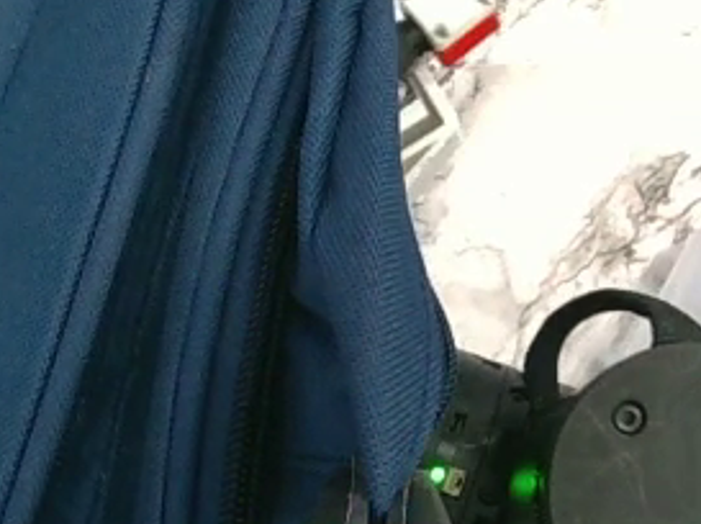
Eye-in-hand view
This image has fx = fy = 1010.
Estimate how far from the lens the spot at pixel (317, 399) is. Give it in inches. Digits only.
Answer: 5.8
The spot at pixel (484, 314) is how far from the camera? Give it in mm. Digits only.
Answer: 454
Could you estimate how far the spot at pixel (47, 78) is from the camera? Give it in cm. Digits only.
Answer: 15.0
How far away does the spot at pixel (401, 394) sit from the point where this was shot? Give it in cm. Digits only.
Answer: 13.3
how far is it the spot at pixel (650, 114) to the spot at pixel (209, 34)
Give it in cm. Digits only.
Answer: 39.3
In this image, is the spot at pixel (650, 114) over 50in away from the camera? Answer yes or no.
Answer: no
